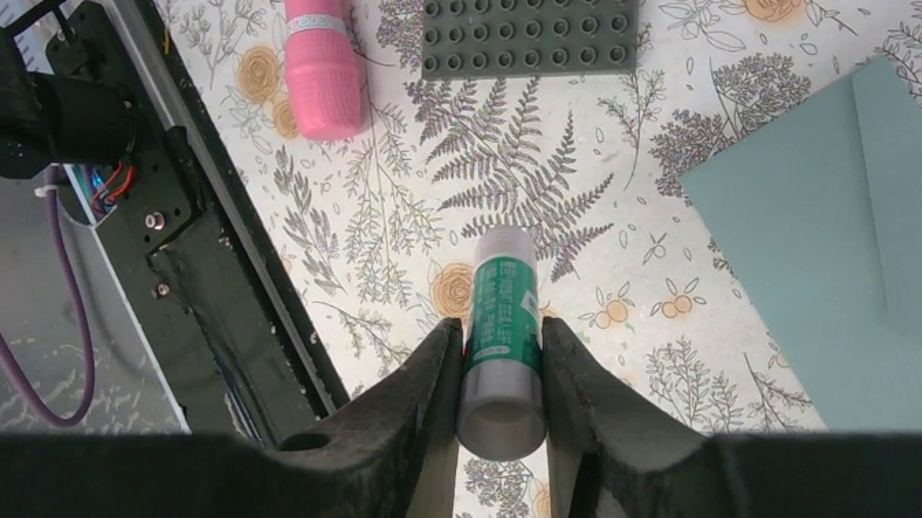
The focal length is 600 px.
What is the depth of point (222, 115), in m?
0.433
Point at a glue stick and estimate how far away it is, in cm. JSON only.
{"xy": [502, 411], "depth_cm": 12.3}
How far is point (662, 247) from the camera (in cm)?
32.7
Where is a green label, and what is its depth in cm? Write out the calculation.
Position in the image: (506, 315)
Edge pixels: (471, 313), (537, 314)
Size in the image = sqrt((537 - 471)^2 + (314 - 313)^2) = 66 px
Real size: about 1.7 cm
Depth = focal length * real size / size in the image = 600 * 1.7 / 66 = 15.5 cm
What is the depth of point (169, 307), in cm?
46.4
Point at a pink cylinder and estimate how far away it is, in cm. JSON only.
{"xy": [324, 85], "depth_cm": 35.2}
